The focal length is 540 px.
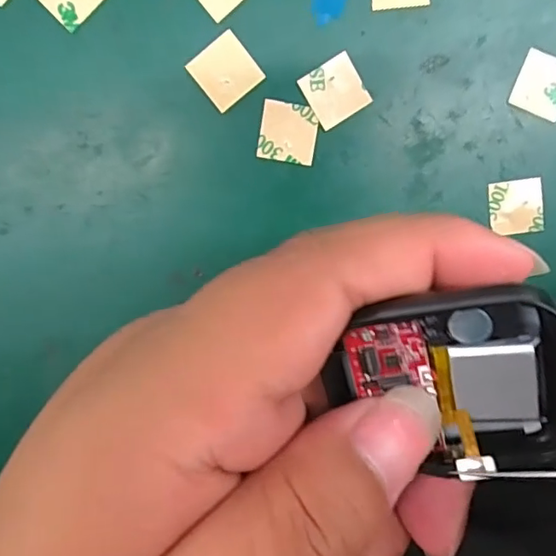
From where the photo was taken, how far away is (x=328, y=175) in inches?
5.85

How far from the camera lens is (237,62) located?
14.2 cm

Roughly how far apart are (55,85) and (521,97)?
12.6 centimetres

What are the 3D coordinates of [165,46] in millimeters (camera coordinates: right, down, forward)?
(-29, -61, 141)

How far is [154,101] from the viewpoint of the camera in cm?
14.4

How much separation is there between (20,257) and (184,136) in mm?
56

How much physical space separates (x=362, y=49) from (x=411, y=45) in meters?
0.013

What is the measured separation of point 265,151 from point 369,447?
3.30 inches

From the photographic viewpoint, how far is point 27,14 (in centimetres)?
13.8

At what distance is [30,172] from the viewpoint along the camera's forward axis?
0.475 feet

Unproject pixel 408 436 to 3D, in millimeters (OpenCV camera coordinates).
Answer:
(24, 30, 101)

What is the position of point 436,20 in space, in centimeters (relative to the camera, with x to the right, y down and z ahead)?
(4.2, -6.9, 14.3)

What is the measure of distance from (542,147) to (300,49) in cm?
7.3

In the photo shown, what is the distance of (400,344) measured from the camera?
100 millimetres

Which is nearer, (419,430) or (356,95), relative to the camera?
(419,430)

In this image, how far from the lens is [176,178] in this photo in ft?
0.484

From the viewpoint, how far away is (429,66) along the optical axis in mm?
145

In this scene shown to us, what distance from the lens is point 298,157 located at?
147 millimetres
